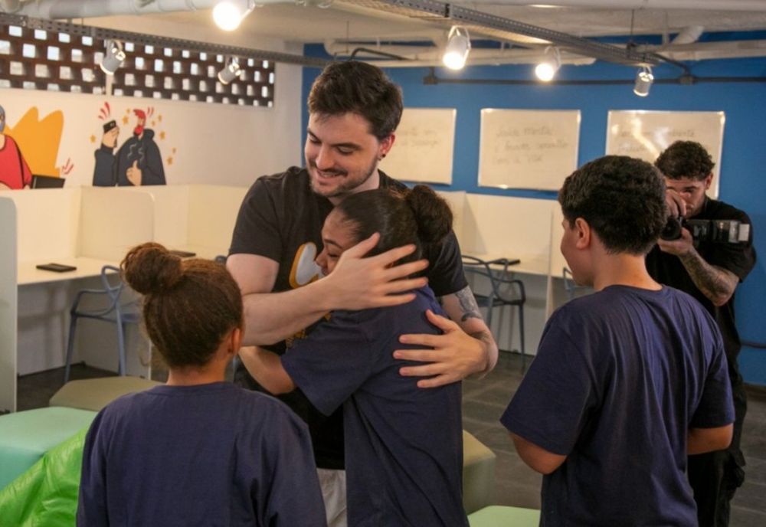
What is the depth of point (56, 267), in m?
5.59
